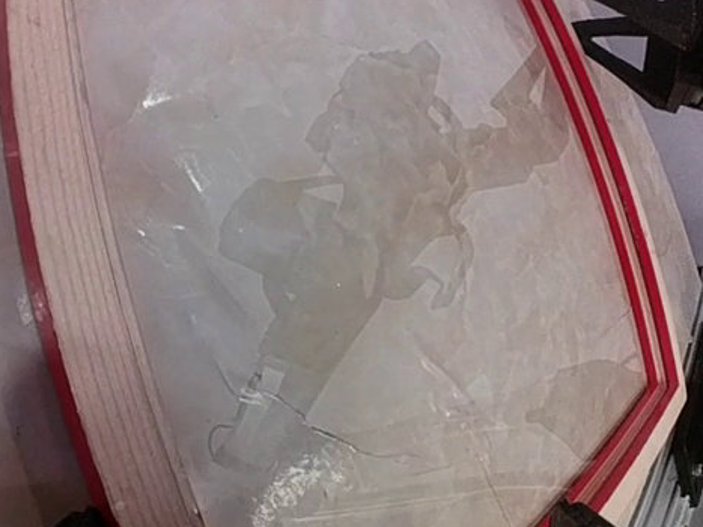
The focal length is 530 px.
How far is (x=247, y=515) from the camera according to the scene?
0.381 ft

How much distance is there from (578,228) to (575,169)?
0.040m

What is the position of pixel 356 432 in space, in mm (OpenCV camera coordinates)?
(2, 47, 143)

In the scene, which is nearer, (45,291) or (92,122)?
(45,291)

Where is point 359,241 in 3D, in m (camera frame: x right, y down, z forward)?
(0.002, -0.007, 0.161)

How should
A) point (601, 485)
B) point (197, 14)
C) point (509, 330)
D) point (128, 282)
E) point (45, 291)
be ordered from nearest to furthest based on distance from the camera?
point (45, 291), point (128, 282), point (197, 14), point (509, 330), point (601, 485)

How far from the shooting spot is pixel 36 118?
96 mm

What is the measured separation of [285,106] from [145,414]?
0.325 ft

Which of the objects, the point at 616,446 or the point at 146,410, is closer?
the point at 146,410

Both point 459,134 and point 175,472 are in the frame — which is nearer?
point 175,472

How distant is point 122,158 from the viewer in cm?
11.7

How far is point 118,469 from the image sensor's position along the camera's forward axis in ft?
0.295

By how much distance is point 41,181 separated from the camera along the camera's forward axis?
0.094 m

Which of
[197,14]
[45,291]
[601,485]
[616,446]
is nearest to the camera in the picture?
[45,291]

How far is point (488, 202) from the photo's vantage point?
0.216 metres

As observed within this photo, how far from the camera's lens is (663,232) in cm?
40.1

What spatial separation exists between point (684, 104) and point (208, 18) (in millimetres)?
284

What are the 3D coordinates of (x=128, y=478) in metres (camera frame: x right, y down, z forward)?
(-0.043, 0.041, 0.091)

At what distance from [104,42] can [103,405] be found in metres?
0.091

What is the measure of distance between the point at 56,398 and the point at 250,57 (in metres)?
0.110

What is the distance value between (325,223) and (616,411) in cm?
20.9

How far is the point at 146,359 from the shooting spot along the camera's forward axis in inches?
4.30

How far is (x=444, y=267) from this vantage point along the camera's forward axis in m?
0.186
